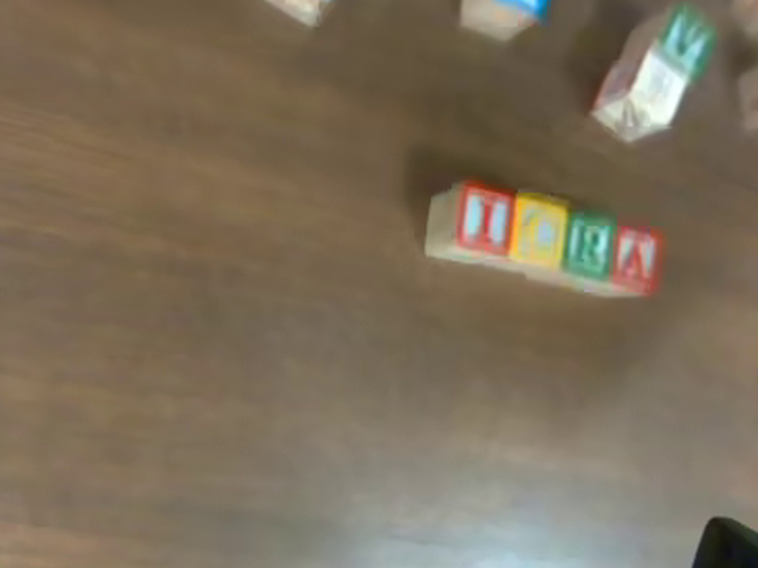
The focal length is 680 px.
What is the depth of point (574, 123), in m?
0.37
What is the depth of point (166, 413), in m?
0.30
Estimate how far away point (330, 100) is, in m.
0.33
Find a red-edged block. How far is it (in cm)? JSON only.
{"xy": [487, 202], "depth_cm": 31.9}
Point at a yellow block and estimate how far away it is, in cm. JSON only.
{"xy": [541, 210], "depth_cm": 32.8}
